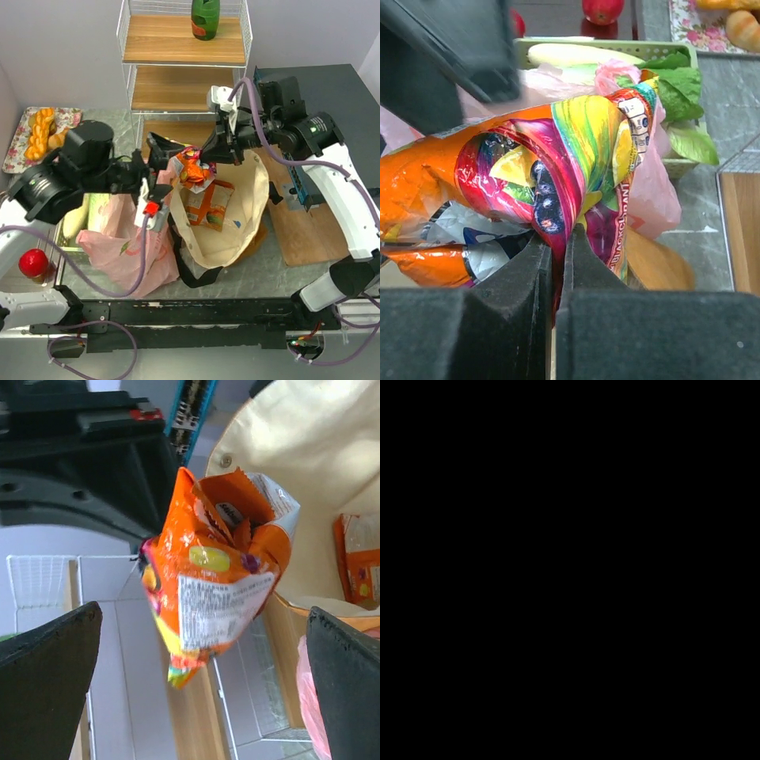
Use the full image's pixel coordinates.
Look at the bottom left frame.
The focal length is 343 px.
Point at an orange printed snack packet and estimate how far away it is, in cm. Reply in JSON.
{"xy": [216, 579], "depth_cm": 15.3}
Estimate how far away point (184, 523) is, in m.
0.145
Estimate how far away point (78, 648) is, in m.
0.121
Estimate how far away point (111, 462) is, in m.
0.191
